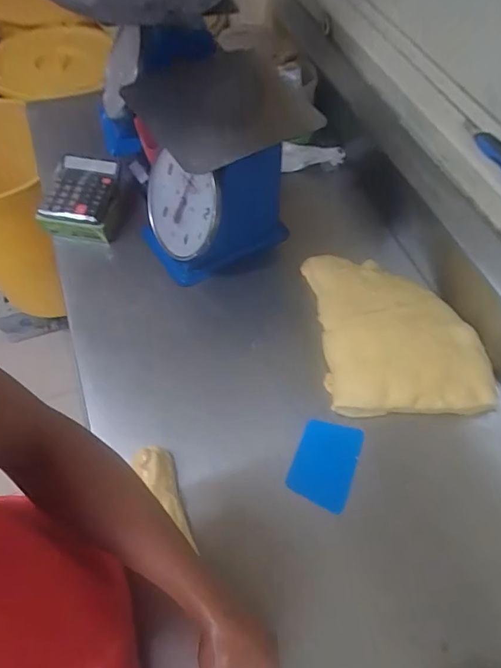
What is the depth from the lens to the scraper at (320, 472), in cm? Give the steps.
Opposite edges: (339, 424), (316, 505)
Real span parallel to the image plane ≈ 12.6 cm
Apparent span = √((339 - 316)² + (505 - 424)²) = 84 px
Focal length ≈ 430 px
Depth = focal length × real span / apparent span = 430 × 12.6 / 84 = 64.5 cm
